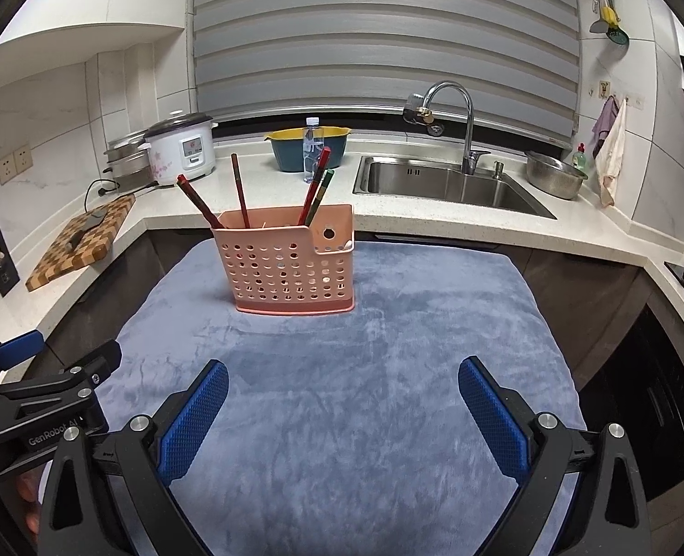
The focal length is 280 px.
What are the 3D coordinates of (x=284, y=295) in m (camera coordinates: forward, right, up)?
(0.399, -0.081, -0.024)

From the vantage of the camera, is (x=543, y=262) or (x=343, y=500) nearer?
(x=343, y=500)

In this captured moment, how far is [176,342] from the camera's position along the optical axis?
366mm

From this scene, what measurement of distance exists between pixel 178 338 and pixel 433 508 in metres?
0.40

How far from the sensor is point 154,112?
943 mm

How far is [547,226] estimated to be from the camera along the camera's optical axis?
1.893 ft

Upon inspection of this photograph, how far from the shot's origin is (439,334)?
0.37 m

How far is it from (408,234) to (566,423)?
1.553 feet

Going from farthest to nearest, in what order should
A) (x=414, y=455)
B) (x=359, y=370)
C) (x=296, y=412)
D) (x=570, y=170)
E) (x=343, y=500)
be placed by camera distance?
(x=570, y=170) > (x=359, y=370) > (x=296, y=412) > (x=414, y=455) > (x=343, y=500)

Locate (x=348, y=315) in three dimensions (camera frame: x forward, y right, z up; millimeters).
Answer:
(410, 10, -54)

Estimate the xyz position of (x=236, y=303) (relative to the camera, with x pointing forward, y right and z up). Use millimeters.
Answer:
(422, -165, -39)

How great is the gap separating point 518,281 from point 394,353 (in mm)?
311

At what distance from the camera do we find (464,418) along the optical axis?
0.27 m

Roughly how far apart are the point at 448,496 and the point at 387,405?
0.12 m

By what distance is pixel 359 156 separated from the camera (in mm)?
996

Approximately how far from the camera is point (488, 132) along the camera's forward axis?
981mm

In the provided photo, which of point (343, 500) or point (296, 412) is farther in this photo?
point (296, 412)

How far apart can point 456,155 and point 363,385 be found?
3.301ft

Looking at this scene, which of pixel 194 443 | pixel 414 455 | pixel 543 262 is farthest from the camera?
pixel 543 262

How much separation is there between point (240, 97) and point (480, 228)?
105.8cm

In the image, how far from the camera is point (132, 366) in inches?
12.68

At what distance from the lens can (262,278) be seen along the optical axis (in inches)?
15.03

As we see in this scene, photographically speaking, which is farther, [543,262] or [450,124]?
[450,124]
